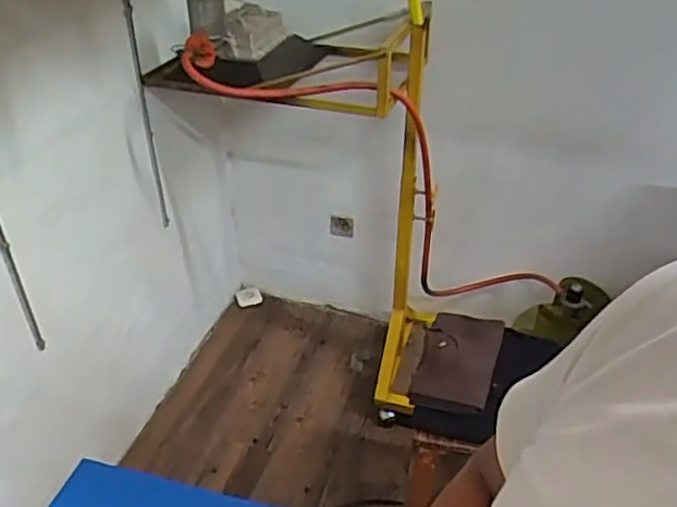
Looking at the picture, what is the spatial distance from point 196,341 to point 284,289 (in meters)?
0.340

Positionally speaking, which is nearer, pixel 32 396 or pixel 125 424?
pixel 32 396

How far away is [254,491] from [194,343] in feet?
1.748

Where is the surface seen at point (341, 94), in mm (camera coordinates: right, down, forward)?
(6, -332, 1406)

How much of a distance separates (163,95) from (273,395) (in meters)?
0.934

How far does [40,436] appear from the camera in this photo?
1.486 meters

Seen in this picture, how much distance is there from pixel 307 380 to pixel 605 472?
6.112 ft

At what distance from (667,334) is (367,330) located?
201.5 centimetres

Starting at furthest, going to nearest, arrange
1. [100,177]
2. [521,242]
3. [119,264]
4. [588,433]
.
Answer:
[521,242]
[119,264]
[100,177]
[588,433]

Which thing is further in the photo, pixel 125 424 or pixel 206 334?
pixel 206 334

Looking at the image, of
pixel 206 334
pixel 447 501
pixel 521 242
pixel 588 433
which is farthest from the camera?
pixel 206 334

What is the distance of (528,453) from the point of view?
1.102 feet

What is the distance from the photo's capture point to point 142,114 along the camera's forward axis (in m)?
1.582

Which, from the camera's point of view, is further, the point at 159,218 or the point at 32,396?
the point at 159,218

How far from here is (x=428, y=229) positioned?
1.825 meters

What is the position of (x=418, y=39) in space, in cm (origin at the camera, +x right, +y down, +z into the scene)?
(18.6, -49.7, 157.0)

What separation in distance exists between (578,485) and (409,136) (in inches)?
54.26

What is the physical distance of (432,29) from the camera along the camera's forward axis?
1.624 m

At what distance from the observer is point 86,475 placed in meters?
0.857

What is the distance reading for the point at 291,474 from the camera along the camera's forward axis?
1.839m

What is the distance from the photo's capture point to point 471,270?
199.9 cm

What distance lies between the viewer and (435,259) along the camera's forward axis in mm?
1931

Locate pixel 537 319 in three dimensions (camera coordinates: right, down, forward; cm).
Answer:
(53.0, 17.6, 180.1)
